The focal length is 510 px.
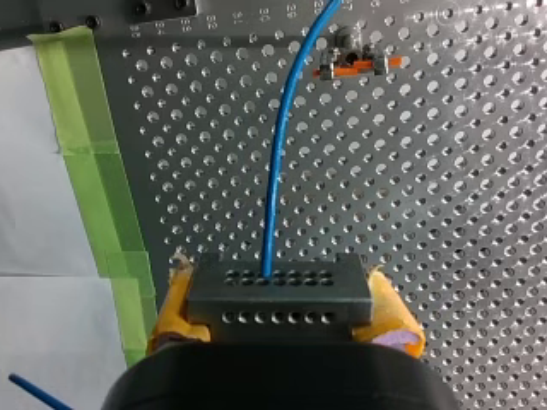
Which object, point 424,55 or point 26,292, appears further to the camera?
point 26,292

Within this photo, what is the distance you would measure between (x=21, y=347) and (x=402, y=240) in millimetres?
404

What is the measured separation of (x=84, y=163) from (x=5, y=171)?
0.074 metres

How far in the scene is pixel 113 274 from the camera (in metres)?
0.479

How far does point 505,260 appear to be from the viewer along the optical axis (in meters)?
0.433

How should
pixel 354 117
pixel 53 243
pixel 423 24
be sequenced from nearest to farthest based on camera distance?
pixel 423 24 < pixel 354 117 < pixel 53 243

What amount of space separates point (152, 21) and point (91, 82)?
0.240 ft

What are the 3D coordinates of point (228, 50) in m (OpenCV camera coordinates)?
(-0.034, -0.117, 0.395)

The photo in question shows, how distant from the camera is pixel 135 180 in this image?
1.449 ft

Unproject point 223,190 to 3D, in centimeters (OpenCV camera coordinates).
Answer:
(-4.3, -1.2, 43.7)

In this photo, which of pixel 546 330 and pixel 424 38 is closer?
pixel 424 38

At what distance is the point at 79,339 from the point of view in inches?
20.38

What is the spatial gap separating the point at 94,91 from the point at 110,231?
124mm

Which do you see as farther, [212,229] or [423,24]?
[212,229]

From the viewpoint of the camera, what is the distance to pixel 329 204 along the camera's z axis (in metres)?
0.431

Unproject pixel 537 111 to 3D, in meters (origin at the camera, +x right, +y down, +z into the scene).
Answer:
(0.197, -0.069, 0.388)

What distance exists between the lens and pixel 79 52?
407mm

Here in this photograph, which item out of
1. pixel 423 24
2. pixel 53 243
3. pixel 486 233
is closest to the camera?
pixel 423 24

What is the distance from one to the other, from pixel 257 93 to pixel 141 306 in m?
0.233

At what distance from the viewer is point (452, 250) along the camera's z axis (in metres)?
0.435

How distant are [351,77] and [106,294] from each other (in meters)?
0.300

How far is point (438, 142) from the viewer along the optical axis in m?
0.404

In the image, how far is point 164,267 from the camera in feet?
1.545
